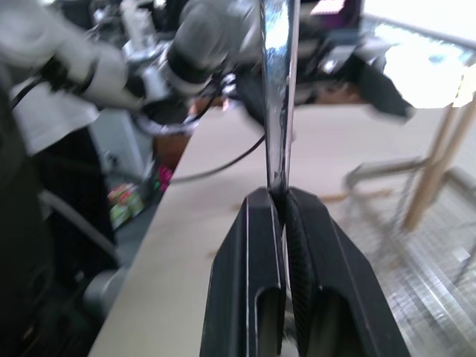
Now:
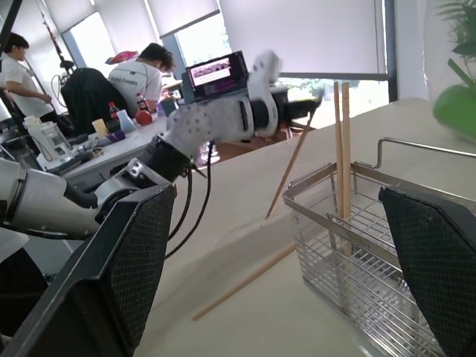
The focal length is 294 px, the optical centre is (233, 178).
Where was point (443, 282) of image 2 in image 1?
on the gripper
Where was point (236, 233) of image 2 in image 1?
hidden
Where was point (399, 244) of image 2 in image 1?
on the gripper
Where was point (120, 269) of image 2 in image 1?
on the gripper
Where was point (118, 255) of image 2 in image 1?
on the gripper
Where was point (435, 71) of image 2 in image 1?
out of view
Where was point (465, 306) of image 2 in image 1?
on the gripper
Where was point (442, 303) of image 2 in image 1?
on the gripper
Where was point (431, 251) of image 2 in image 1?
on the gripper
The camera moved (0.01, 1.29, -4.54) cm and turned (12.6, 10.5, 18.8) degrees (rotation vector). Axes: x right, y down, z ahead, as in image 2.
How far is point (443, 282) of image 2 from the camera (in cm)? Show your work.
Match in image 1: it moves with the camera, so can't triangulate
Estimated depth ≈ 7.1 cm
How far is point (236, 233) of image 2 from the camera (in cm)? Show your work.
Match in image 1: hidden, so can't triangulate
Estimated depth ≈ 47.8 cm
